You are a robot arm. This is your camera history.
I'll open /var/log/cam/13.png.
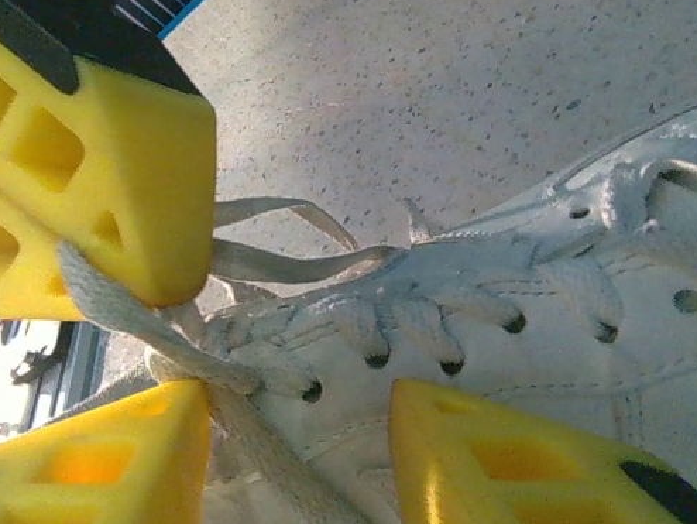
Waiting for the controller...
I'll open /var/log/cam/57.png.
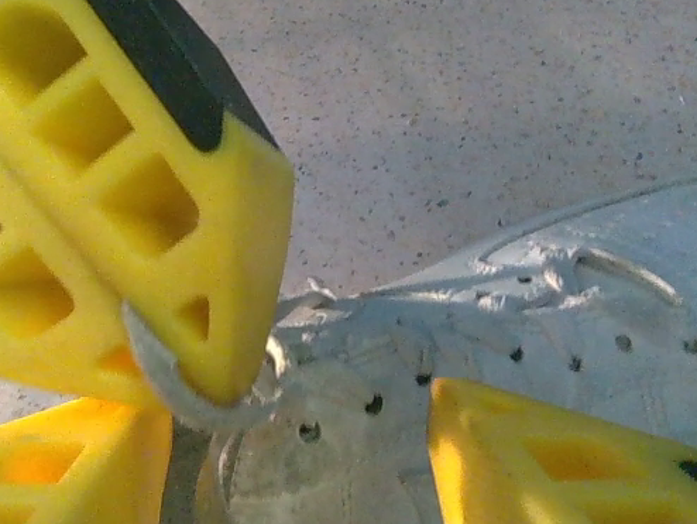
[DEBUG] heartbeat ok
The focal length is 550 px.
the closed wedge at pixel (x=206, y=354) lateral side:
left
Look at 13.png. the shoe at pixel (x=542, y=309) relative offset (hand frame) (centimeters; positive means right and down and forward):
[4.2, -1.4, 0.8]
